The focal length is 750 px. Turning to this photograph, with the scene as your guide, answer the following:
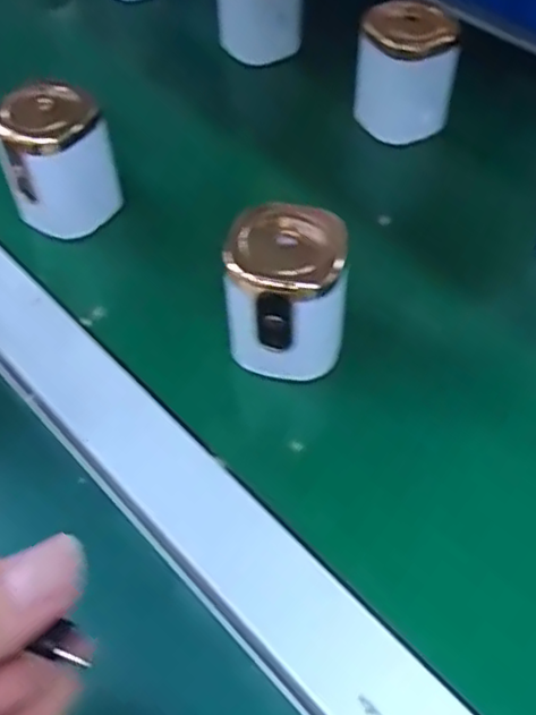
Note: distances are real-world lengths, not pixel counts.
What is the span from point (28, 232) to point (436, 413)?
0.923ft

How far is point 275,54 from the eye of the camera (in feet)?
1.852

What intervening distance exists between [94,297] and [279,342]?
7.14 inches

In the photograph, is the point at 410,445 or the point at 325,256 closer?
the point at 325,256

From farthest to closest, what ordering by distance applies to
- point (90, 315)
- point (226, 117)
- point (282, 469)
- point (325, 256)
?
1. point (226, 117)
2. point (90, 315)
3. point (282, 469)
4. point (325, 256)

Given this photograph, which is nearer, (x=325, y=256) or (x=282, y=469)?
(x=325, y=256)

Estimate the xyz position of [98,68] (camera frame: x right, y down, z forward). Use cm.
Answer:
(-15.0, -25.4, 64.9)

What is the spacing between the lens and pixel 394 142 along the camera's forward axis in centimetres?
50.4

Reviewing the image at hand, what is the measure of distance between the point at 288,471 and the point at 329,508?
3.3cm

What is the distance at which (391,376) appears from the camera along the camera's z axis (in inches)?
18.81

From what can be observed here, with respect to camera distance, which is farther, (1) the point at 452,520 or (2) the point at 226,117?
(2) the point at 226,117

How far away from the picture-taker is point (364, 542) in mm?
452

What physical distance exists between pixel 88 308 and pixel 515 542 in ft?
1.013

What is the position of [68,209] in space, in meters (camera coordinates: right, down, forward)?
(-0.118, -0.088, 0.442)

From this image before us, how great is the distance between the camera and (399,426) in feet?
1.542

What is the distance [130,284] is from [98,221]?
0.186 feet

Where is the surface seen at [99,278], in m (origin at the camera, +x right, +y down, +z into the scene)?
(-0.110, -0.052, 0.485)

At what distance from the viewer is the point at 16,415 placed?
41.5 centimetres

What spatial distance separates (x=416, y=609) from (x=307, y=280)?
0.228 metres

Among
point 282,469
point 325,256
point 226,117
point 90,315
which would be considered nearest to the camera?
point 325,256

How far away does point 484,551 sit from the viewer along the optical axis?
0.460 meters

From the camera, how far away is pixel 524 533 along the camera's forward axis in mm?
463

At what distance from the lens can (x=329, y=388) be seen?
0.458m
